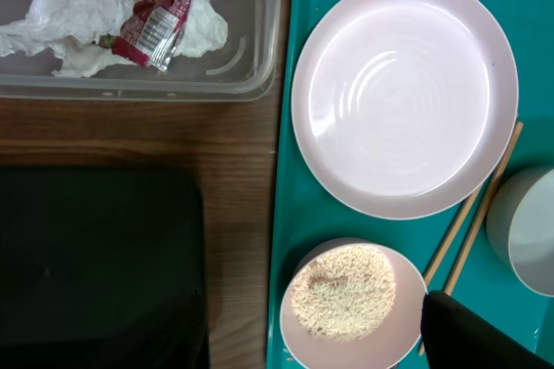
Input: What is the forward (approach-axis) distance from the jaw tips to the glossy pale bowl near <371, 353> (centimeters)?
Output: Roughly 12.6 centimeters.
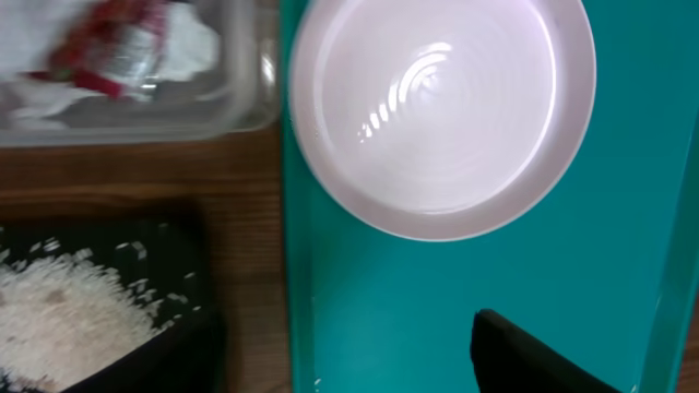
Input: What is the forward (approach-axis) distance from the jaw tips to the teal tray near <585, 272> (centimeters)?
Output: Roughly 14.8 centimeters.
